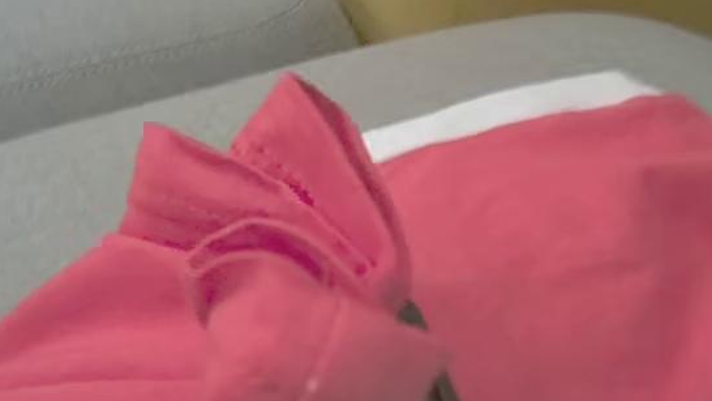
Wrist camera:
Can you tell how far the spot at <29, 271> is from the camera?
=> 20.5 centimetres
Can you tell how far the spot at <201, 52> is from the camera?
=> 43.7 centimetres
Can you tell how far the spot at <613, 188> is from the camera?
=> 16.5 centimetres
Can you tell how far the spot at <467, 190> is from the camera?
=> 17.2 centimetres
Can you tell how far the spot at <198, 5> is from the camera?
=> 44.8 centimetres
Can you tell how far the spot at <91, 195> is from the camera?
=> 24.1 centimetres
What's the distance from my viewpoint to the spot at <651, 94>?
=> 20.8 centimetres
